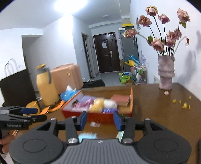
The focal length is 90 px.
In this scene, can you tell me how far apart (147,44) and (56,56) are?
289.5 cm

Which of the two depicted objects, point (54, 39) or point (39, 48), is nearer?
point (54, 39)

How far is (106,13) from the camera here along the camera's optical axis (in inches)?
108.09

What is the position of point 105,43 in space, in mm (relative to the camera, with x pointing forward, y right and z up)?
(4443, 234, 2460)

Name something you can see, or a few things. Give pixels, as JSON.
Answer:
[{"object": "light blue cloth", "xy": [87, 137]}]

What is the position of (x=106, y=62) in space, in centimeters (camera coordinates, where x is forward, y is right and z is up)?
(483.8, 30.6, 149.6)

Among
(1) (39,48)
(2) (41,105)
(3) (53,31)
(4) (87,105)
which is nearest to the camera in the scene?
(4) (87,105)

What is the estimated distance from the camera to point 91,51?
13.635 ft

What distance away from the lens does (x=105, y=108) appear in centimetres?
45.0

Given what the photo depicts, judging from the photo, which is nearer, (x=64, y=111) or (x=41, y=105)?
(x=64, y=111)

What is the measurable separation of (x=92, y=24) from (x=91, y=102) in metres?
4.847

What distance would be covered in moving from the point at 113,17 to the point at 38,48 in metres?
3.499

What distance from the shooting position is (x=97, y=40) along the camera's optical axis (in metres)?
4.461

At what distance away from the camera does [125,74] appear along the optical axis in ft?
9.873

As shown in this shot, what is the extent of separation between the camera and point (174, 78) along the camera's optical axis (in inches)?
28.13

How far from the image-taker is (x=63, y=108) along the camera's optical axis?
0.441 meters

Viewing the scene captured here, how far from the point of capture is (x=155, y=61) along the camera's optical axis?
4.194 ft

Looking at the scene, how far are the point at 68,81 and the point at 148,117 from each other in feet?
2.025
